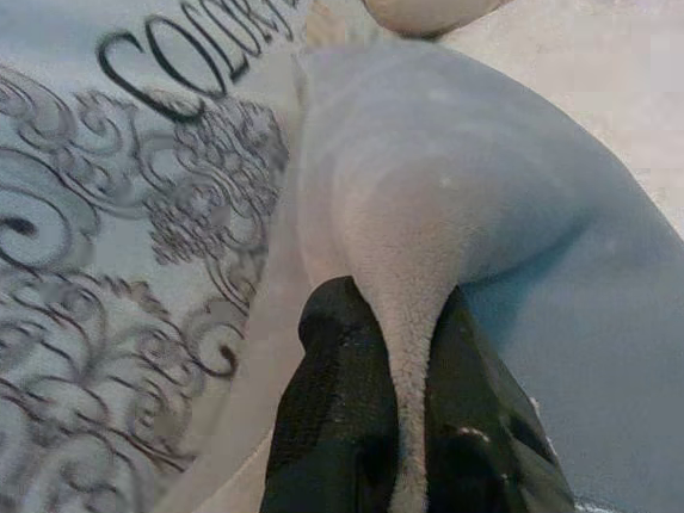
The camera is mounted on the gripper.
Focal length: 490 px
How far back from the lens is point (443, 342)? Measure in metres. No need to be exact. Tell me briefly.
Depth: 0.07m.
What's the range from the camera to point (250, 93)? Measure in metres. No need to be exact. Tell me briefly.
0.31m, roughly.
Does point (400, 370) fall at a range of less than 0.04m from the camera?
no
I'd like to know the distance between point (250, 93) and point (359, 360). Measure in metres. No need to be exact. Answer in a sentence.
That's roughly 0.28m.
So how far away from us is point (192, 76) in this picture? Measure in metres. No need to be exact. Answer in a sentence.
The depth is 0.27m.
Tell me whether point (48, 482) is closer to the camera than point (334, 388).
no
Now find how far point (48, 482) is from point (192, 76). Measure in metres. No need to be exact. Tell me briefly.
Around 0.22m.
